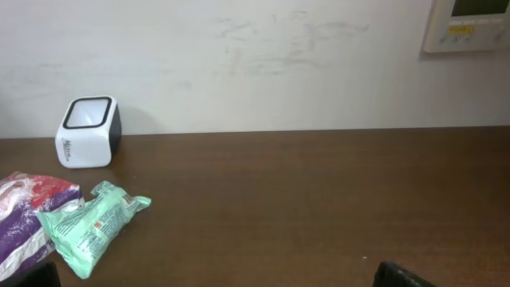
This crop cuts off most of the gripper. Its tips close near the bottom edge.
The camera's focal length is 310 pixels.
What is the current distance between the fingertips and the green packet at [82, 228]?

26.5 centimetres

